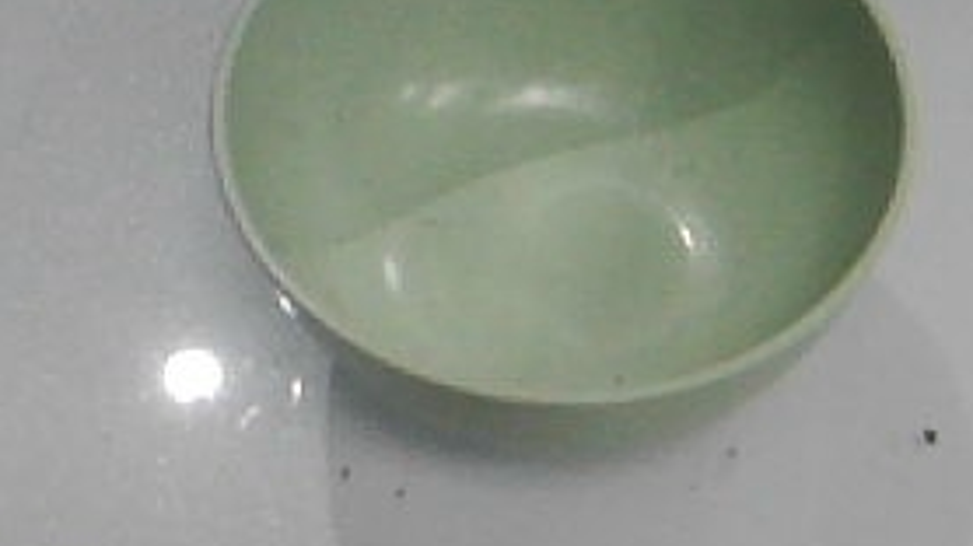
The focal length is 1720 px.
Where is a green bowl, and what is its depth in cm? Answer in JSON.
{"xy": [565, 120], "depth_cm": 40.4}
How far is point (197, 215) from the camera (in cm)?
39.0
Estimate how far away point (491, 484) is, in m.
0.36
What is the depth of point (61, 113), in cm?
40.0
